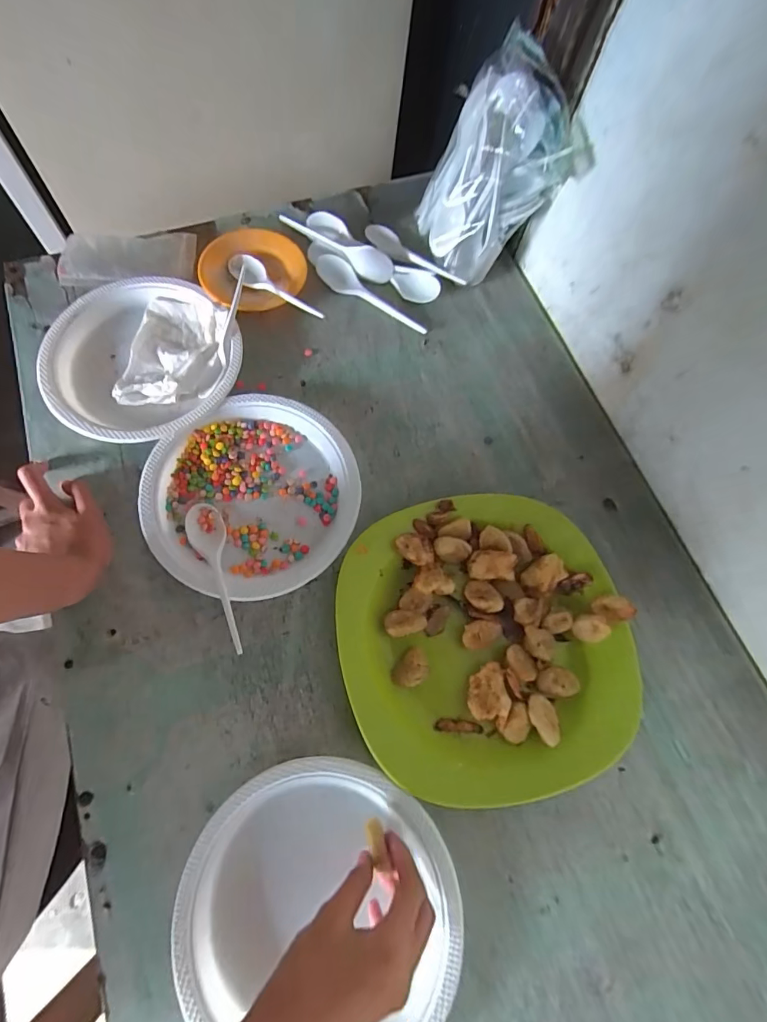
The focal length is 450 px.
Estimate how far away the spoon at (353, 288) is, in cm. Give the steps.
Edge pixels: (322, 253), (421, 335)
Actual span parallel to the image plane ~ 15.2 cm
Span in the image = sqrt((421 - 322)**2 + (335 - 253)**2) = 129 px
Distance from the camera = focal length * actual span / span in the image = 450 * 15.2 / 129 = 53.0 cm
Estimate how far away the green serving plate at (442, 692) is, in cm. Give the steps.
Edge pixels: (487, 493), (487, 809)
Actual span parallel to the image plane ~ 28.1 cm
Span in the image = 809 - 493 = 316 px
Distance from the camera = focal length * actual span / span in the image = 450 * 28.1 / 316 = 40.0 cm
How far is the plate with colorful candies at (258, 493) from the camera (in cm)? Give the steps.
Edge pixels: (138, 494), (362, 494)
Actual span parallel to the image plane ~ 22.1 cm
Span in the image = 362 - 138 = 224 px
Distance from the camera = focal length * actual span / span in the image = 450 * 22.1 / 224 = 44.4 cm
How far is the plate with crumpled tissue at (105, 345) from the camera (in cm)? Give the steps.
Edge pixels: (36, 360), (241, 360)
Actual span parallel to the image plane ~ 22.0 cm
Span in the image = 241 - 36 = 205 px
Distance from the camera = focal length * actual span / span in the image = 450 * 22.0 / 205 = 48.3 cm
